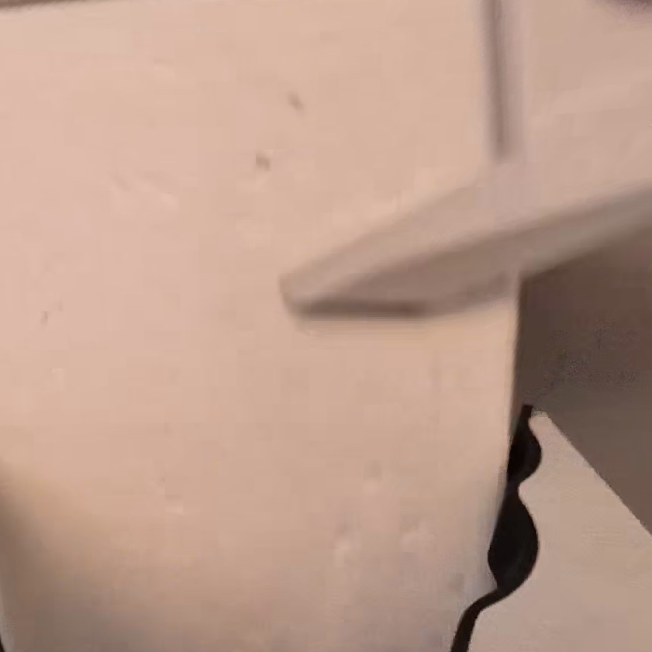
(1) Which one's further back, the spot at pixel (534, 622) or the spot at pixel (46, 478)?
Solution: the spot at pixel (46, 478)
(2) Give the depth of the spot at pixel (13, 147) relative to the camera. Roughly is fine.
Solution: ~11 centimetres
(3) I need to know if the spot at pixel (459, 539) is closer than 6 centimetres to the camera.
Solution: no
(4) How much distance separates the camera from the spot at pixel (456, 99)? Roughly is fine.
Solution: ~11 centimetres
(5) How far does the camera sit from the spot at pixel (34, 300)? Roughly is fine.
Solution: ~11 centimetres
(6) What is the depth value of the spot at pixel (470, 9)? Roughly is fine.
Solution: ~11 centimetres
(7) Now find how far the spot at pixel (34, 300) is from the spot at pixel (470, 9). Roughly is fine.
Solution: ~8 centimetres
